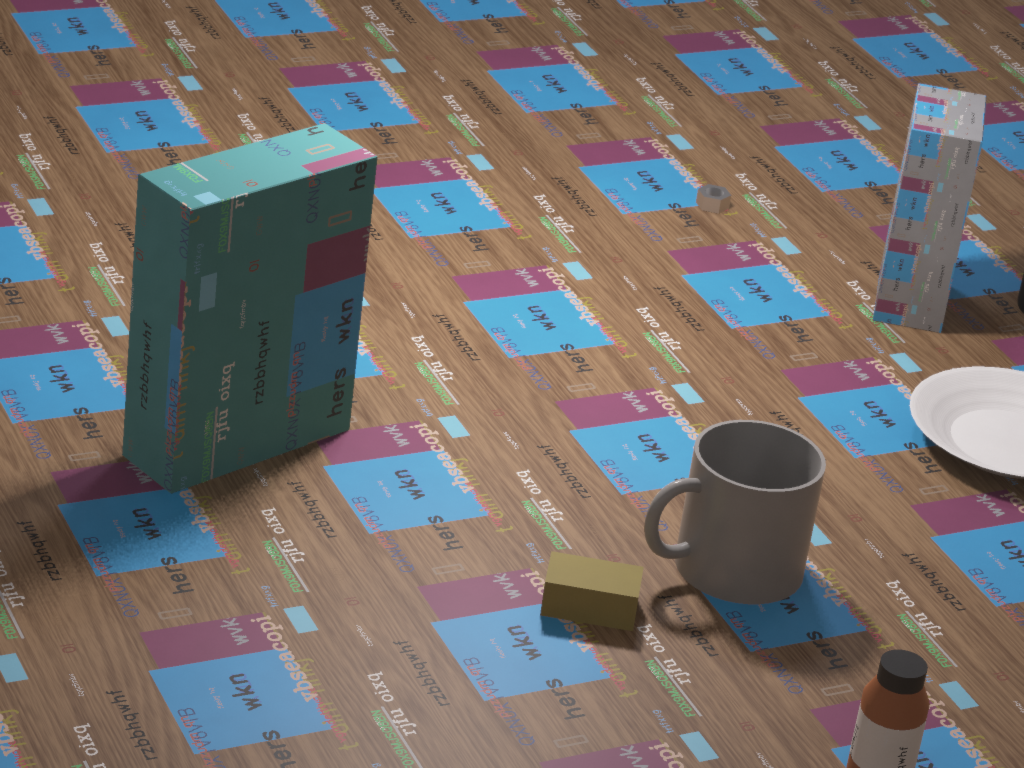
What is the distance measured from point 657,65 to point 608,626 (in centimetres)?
93.1

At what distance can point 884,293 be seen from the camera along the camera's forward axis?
7.885 feet

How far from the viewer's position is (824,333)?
2.390 metres

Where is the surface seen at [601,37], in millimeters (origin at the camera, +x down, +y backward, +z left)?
(-335, -2844, -86)

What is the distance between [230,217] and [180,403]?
0.141 meters

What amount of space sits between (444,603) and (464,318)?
39.5 cm

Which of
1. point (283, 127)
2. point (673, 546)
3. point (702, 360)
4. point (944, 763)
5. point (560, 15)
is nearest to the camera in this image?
point (944, 763)

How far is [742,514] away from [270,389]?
352 mm

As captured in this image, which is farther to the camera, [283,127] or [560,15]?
[560,15]

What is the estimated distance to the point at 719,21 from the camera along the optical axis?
2910 millimetres

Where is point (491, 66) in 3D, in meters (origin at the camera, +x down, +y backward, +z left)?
(-0.297, -2.758, 0.019)

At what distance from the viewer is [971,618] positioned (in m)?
2.062

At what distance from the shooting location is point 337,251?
208.0 cm

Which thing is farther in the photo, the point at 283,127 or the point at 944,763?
the point at 283,127

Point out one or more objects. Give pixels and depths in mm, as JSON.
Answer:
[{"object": "mug", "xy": [743, 521], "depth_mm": 2011}, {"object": "bottle", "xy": [891, 714], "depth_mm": 1847}]

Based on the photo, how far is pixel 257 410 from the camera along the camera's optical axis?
210.0 cm

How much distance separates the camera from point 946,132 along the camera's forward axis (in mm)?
2329

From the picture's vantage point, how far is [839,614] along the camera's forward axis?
2.047m
